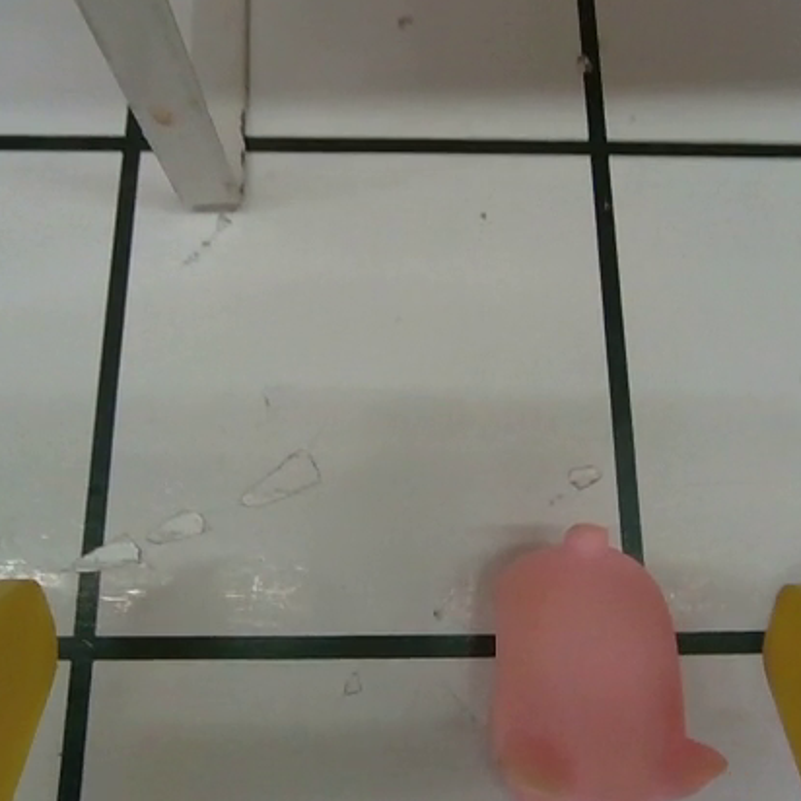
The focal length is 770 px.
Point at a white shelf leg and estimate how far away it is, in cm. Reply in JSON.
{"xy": [140, 45], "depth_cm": 10.9}
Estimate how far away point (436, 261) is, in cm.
15.8
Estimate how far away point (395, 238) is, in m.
0.159
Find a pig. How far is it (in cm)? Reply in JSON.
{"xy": [588, 671], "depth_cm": 11.4}
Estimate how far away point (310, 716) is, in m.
0.134
